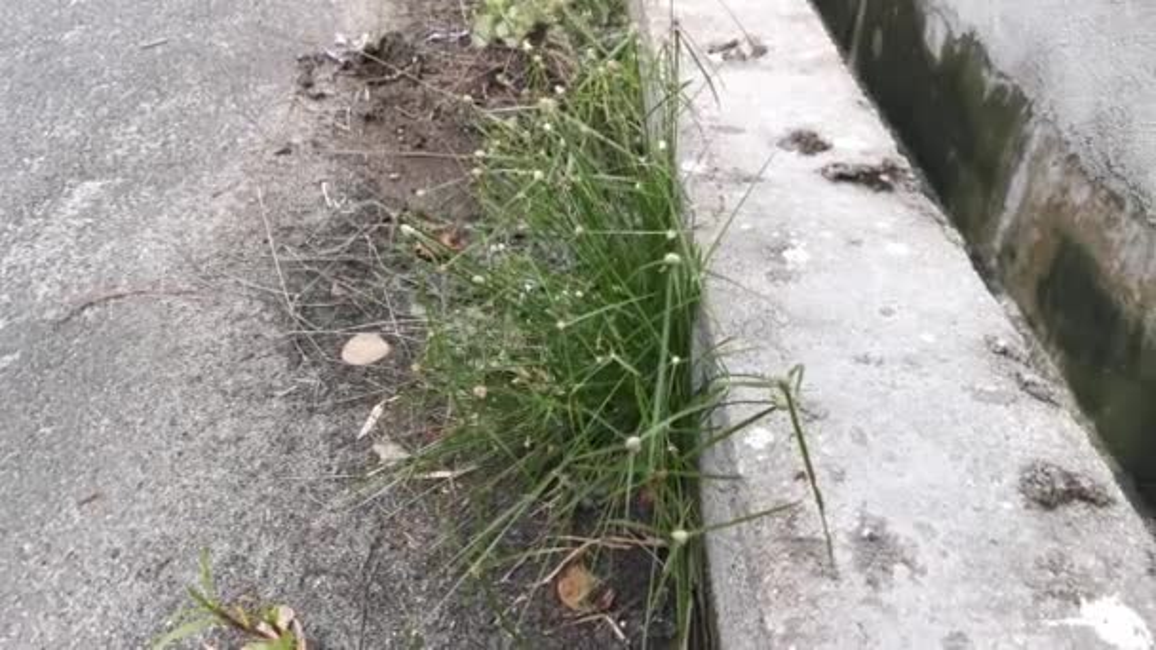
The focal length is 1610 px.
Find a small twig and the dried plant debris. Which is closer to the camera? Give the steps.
Small twig: at (120, 297), depth: about 115.7 cm
Dried plant debris: at (1059, 487), depth: about 84.2 cm
Compare the depths: 84.2 < 115.7
Answer: dried plant debris
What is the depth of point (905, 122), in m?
1.307
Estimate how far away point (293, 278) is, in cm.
117.3
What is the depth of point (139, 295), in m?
1.159
